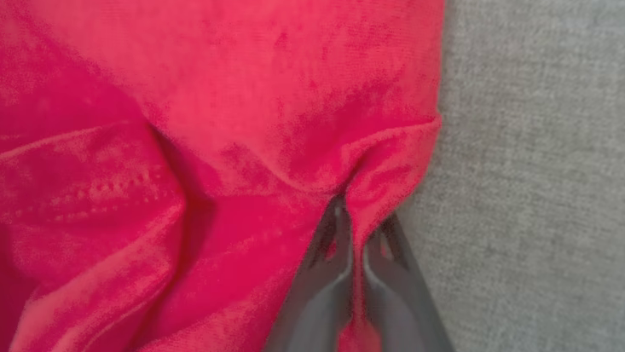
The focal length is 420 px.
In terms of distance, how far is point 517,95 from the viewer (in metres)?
0.09

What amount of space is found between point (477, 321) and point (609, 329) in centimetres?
2.6

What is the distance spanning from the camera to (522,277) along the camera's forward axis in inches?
3.35

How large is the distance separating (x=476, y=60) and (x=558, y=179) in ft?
0.10

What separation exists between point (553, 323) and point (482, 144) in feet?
0.13

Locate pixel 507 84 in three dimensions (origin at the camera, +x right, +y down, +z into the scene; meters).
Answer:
(0.043, -0.020, 0.087)

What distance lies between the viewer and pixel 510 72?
0.09 meters

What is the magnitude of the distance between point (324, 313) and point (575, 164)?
2.33 inches

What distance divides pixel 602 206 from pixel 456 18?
5.2 centimetres

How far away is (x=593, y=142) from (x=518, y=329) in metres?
0.04

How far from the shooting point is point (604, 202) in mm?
78

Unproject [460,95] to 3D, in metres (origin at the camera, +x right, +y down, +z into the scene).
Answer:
(0.034, -0.018, 0.091)

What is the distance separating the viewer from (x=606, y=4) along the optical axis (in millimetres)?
78

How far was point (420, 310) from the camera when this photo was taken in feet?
0.22

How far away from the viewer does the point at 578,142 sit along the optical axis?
3.16 inches

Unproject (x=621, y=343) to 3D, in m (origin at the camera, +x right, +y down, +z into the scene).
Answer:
(0.062, 0.034, 0.077)

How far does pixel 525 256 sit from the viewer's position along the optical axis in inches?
3.33

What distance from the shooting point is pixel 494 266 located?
88mm
